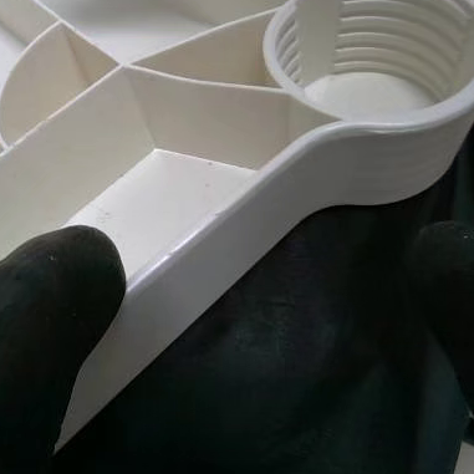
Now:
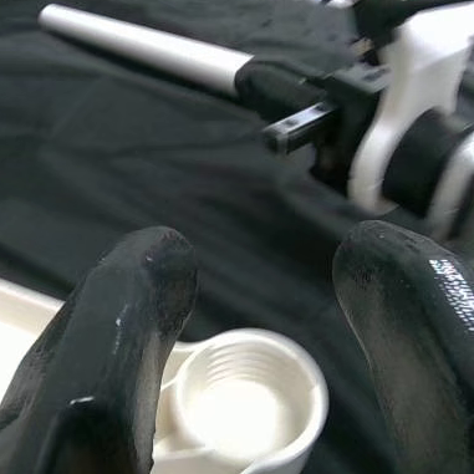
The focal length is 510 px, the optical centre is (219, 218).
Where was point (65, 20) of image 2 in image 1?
out of view
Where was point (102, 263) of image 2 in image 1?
on the gripper
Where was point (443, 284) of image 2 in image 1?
on the gripper
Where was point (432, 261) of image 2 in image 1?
on the gripper
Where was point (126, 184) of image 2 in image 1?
out of view
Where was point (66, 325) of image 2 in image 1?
on the gripper
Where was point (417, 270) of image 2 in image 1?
on the gripper
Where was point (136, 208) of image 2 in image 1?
out of view
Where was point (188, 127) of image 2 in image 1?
out of view
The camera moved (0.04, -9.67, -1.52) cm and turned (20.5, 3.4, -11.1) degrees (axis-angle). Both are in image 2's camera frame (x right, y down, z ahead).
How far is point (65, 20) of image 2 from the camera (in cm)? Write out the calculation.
Match in image 1: out of view, so can't triangulate
Depth by eye ≈ 48.3 cm
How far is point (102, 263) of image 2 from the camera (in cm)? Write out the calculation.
Match in image 1: it moves with the camera, so can't triangulate
Depth by eye ≈ 7.9 cm
